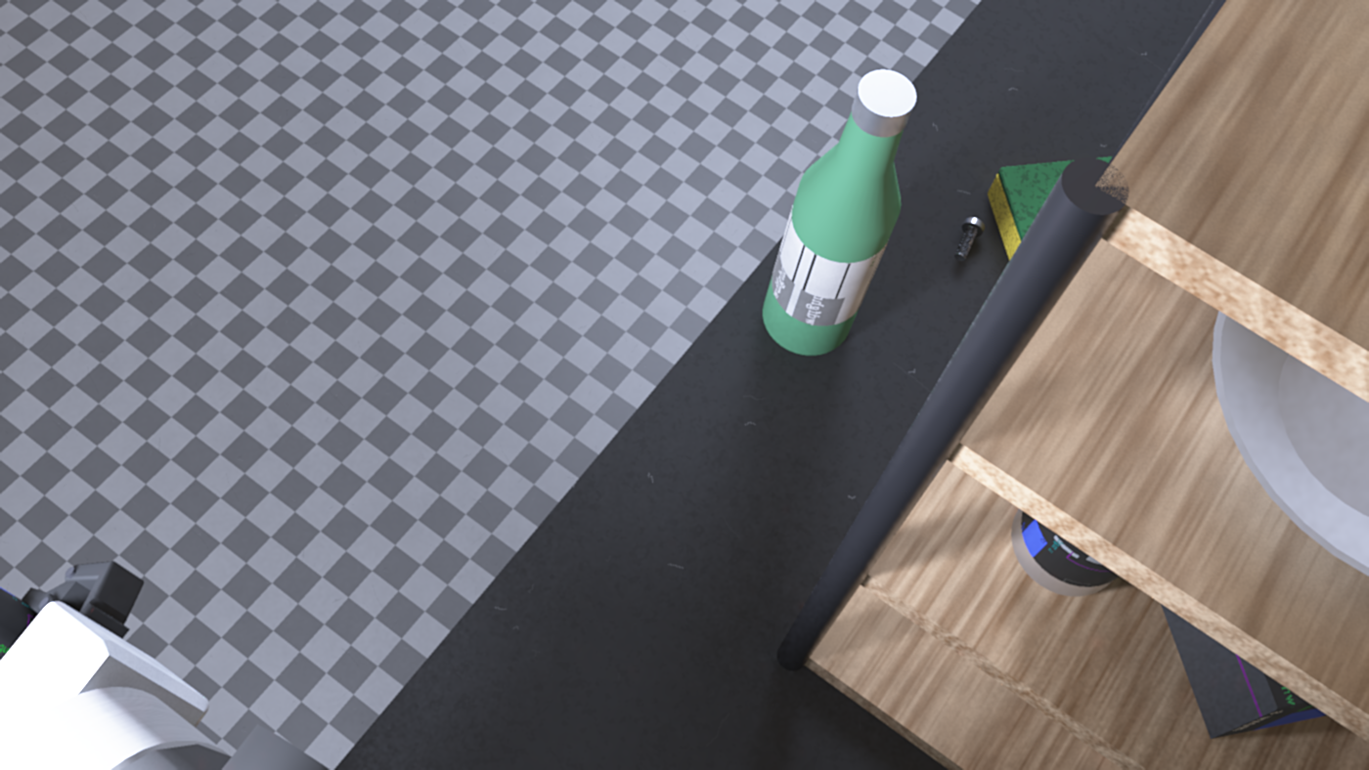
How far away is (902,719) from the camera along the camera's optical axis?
735 mm

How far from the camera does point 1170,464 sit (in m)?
0.477

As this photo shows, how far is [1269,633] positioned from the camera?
1.480 feet

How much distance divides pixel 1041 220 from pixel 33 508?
57.38 inches

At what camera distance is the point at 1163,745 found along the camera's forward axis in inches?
23.07

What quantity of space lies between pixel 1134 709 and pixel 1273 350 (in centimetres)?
19.0

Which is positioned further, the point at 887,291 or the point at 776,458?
the point at 887,291

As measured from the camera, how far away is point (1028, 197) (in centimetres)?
89.0

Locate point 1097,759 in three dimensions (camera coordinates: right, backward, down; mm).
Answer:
(235, -735, 213)

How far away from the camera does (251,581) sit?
1499 mm

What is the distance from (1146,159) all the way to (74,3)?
1.866m

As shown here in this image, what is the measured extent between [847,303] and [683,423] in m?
0.128

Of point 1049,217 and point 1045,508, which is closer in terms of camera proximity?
point 1049,217

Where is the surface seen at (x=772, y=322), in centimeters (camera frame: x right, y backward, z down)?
(5.7, -84.6, -4.1)

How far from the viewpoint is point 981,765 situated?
2.386 feet

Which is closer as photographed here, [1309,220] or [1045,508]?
[1309,220]

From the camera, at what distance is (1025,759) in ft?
2.398

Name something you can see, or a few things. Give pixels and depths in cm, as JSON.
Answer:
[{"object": "bolt", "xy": [970, 234], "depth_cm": 89.6}]
